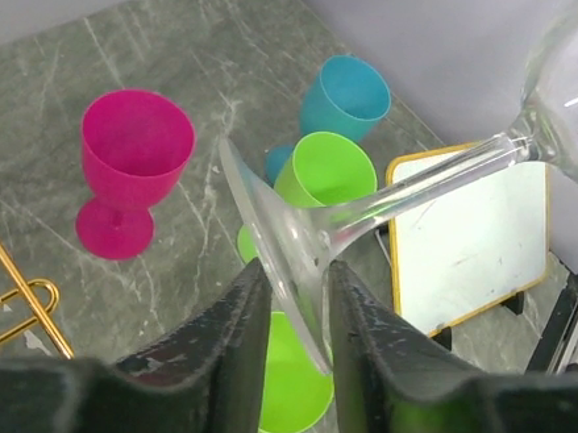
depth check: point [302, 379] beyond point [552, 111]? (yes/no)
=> yes
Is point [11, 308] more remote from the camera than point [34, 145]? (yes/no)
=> no
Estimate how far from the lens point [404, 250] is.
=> 54 cm
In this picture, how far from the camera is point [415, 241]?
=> 55 cm
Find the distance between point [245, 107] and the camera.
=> 67 cm
